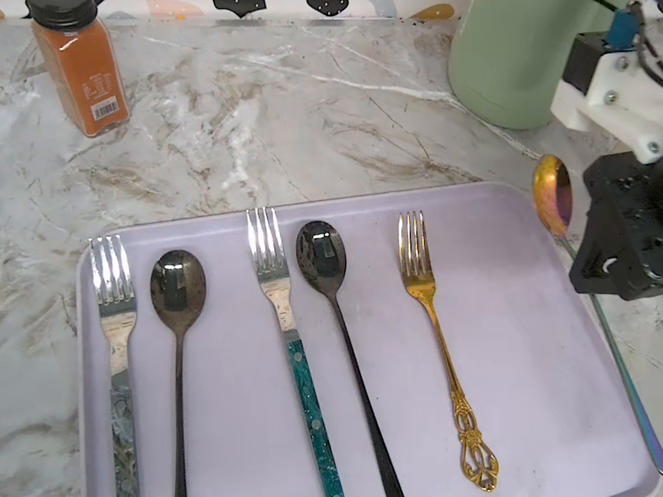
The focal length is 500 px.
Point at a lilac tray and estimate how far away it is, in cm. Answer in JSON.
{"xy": [534, 363], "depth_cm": 37.9}
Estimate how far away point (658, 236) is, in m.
0.237
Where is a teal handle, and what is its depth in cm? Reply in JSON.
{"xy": [317, 431], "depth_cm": 32.1}
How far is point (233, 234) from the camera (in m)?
0.389
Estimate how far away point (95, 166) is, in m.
0.402
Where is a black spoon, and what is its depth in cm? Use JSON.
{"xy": [179, 279], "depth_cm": 34.5}
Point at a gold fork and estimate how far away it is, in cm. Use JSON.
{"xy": [416, 265], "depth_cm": 40.1}
